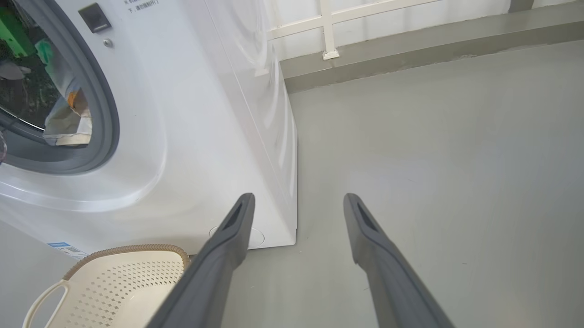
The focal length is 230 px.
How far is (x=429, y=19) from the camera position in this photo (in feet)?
2.994

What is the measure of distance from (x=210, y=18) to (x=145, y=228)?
37.9cm

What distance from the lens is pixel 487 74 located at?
0.710 meters

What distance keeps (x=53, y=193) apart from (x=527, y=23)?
1471 millimetres

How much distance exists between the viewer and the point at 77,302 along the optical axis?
0.391 m

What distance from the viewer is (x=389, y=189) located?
19.92 inches

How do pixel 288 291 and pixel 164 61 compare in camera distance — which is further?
pixel 288 291

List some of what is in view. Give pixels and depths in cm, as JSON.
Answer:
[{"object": "washing machine", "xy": [192, 113], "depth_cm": 23.6}, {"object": "basket", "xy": [123, 282], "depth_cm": 45.2}, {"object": "grey floor", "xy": [456, 159], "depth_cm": 51.5}, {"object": "grey gasket", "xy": [106, 113], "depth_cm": 25.7}]

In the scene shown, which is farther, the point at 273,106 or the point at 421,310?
the point at 273,106

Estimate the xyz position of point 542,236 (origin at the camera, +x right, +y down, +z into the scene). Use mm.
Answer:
(429, 125, 361)

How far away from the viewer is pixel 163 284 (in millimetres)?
462

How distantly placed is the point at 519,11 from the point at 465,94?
0.617 m

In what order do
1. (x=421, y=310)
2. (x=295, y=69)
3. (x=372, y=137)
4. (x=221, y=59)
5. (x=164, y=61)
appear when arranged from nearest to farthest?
(x=421, y=310) → (x=164, y=61) → (x=221, y=59) → (x=372, y=137) → (x=295, y=69)

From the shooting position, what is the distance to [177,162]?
0.940 feet

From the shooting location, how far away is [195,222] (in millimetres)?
390

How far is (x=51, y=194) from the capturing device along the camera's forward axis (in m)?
0.368

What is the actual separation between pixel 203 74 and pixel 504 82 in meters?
0.880

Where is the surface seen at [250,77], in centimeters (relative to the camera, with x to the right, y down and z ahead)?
(-5.8, -11.8, 30.8)
